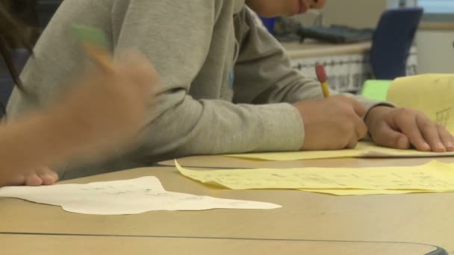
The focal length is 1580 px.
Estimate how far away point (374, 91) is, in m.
2.769
